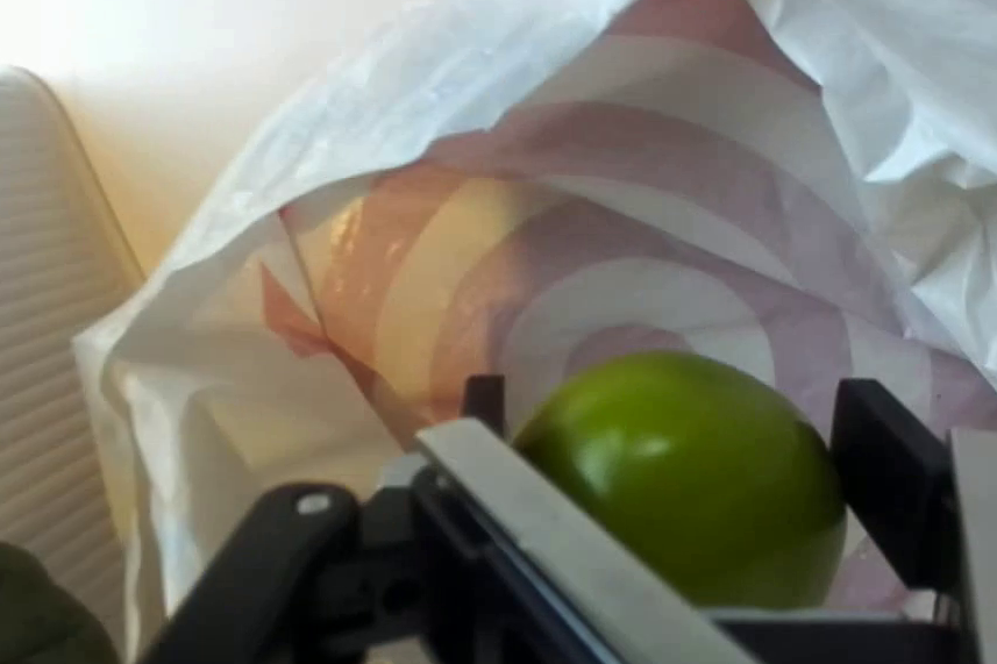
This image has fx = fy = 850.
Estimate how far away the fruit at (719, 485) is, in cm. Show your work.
Physical size: about 5.4 cm
Edge pixels: (586, 369), (830, 581)
Apparent size = sqrt((830 - 586)^2 + (581 - 369)^2) = 323 px
Depth = focal length * physical size / apparent size = 850 * 5.4 / 323 = 14.2 cm
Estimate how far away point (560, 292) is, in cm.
26.8
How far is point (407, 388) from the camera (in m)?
0.29
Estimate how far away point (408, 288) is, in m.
0.28
